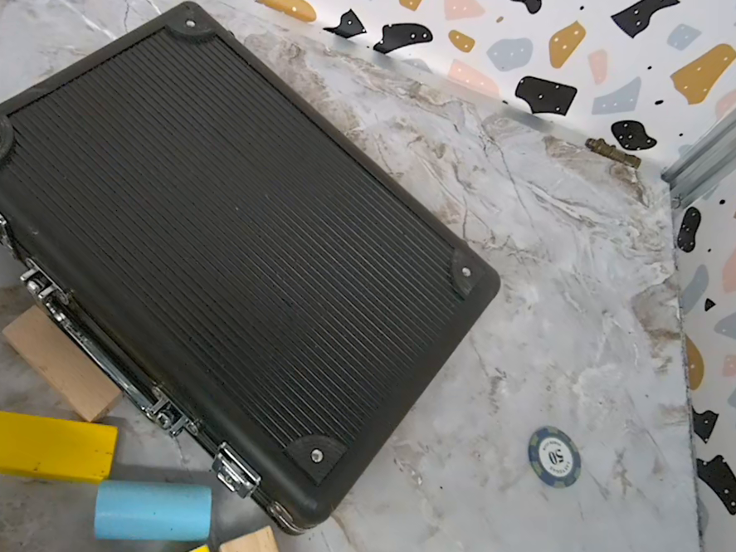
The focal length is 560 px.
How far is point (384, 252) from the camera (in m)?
0.356
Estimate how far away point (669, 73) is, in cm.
50.5
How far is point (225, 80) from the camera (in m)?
0.381
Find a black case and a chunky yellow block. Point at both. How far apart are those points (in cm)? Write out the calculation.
Black case: pixel (260, 287), depth ≈ 32.5 cm
Chunky yellow block: pixel (39, 446), depth ≈ 30.9 cm
Difference across the image ≈ 14.7 cm
Depth difference = 32.5 − 30.9 = 1.6 cm
Distance = √(difference across the image² + depth difference²) = √(14.7² + 1.6²) = 14.8 cm
